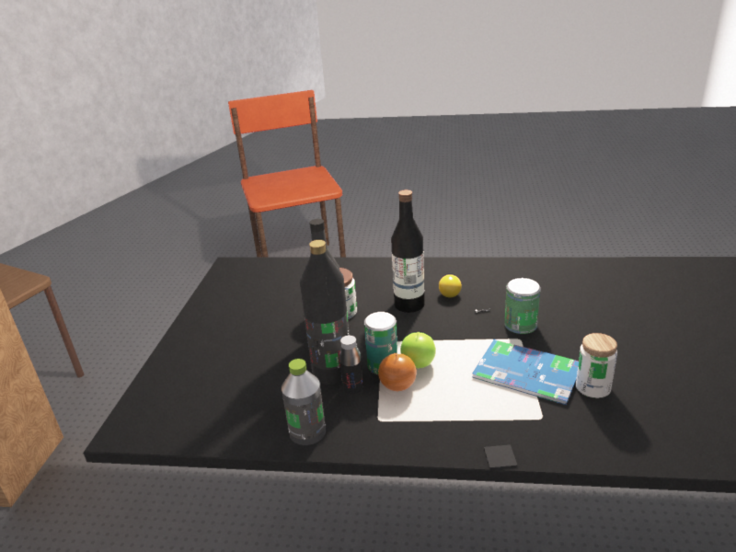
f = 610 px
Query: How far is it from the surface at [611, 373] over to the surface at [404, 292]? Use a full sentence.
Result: The surface at [404, 292] lies at a distance from the surface at [611, 373] of about 51cm.
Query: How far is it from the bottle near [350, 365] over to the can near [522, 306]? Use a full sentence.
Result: The can near [522, 306] lies at a distance from the bottle near [350, 365] of about 41cm.
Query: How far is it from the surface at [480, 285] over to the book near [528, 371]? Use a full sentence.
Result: The book near [528, 371] lies at a distance from the surface at [480, 285] of about 37cm.
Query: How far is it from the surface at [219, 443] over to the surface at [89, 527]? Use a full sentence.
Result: The surface at [89, 527] lies at a distance from the surface at [219, 443] of about 102cm.
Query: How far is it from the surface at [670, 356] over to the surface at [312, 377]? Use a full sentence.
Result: The surface at [312, 377] lies at a distance from the surface at [670, 356] of about 76cm.
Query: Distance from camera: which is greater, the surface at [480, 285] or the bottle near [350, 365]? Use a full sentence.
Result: Comparing the bottle near [350, 365] and the surface at [480, 285], the more distant object is the surface at [480, 285].
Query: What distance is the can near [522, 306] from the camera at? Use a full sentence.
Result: Seen from the camera, the can near [522, 306] lies at a depth of 135cm.
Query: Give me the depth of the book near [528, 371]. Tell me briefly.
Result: Measured from the camera, the book near [528, 371] is 126cm away.
